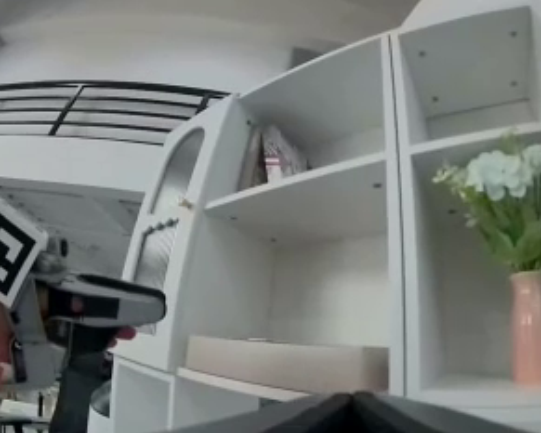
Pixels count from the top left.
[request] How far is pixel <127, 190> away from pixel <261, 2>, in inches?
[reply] 122.2 inches.
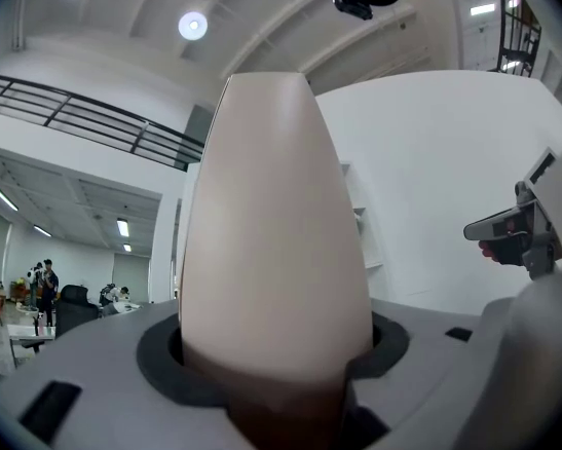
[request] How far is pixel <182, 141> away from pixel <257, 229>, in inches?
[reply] 126.1 inches.
